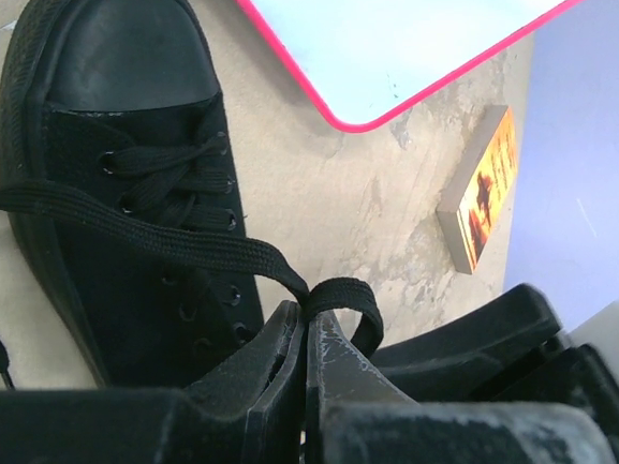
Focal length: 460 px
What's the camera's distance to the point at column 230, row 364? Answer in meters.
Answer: Around 0.091 m.
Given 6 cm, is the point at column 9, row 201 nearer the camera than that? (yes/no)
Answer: no
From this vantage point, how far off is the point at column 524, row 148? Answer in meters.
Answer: 0.674 m or so.
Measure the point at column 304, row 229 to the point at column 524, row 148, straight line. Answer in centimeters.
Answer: Around 50.0 cm.
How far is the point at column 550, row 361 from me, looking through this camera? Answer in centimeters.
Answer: Maybe 15.9 cm.
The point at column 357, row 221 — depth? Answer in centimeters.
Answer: That's 36.2 cm.
